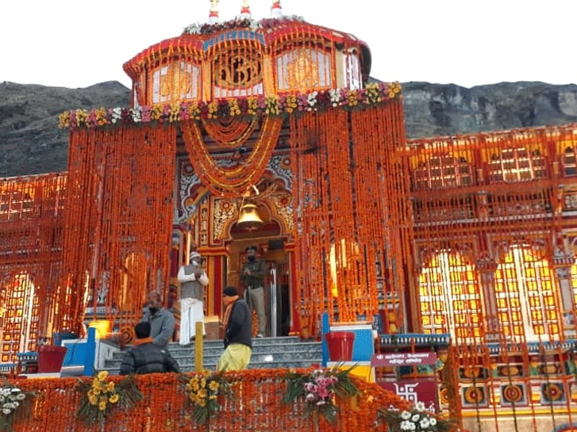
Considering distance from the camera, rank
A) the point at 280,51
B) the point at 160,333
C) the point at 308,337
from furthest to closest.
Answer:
the point at 280,51 → the point at 308,337 → the point at 160,333

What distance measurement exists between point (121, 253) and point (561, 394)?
868 centimetres

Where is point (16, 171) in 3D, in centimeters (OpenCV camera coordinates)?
(-1167, -191, 2723)

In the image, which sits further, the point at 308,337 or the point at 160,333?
the point at 308,337

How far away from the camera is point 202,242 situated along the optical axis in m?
14.4

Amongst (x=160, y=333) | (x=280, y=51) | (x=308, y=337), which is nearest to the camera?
(x=160, y=333)

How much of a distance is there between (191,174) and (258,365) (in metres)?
4.87

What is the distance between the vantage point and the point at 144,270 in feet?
40.4

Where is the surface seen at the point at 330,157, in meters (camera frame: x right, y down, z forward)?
(0.82, -1.14, 12.49)

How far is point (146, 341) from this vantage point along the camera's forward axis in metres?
7.58

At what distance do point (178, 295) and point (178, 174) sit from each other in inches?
102

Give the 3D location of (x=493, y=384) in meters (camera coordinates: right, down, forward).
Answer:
(3.73, 3.07, 11.79)

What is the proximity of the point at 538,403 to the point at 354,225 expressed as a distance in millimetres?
4685

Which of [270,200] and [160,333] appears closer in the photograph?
[160,333]

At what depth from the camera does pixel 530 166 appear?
13216 millimetres

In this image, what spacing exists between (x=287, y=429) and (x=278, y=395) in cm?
35

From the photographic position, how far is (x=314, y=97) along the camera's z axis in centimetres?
1267

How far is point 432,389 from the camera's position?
10.4 m

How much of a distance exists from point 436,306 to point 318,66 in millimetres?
5633

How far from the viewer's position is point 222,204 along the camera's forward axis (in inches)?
579

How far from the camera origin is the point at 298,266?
12.1 m

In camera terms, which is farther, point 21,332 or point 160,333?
point 21,332

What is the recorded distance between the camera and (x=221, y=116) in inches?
513
